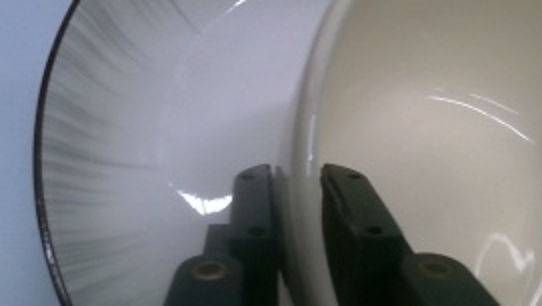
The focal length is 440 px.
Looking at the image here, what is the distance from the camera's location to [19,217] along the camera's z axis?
11.2cm

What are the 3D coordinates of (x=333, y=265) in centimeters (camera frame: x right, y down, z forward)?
(1.1, 2.1, 7.9)

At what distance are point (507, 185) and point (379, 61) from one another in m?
0.050

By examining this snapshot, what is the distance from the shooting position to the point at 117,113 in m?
0.110

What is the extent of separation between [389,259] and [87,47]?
83 mm

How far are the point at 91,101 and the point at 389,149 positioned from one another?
7.8cm

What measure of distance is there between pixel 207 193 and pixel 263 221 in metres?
0.047

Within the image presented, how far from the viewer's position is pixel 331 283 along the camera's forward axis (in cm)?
7.2

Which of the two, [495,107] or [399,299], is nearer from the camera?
[399,299]

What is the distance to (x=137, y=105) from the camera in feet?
0.375

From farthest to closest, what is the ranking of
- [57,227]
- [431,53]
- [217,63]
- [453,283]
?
[217,63] > [431,53] > [57,227] > [453,283]

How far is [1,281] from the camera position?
106 millimetres

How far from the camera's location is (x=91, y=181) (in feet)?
0.328

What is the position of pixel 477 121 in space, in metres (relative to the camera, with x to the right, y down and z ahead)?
(0.057, -0.009, 0.122)

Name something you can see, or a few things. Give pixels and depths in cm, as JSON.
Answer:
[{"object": "plate", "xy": [121, 135], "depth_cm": 11.0}, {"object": "bowl wall", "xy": [433, 135], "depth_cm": 12.3}]

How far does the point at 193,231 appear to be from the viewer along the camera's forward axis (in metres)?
0.116

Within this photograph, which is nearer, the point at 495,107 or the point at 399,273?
the point at 399,273

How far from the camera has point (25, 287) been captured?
4.23 inches
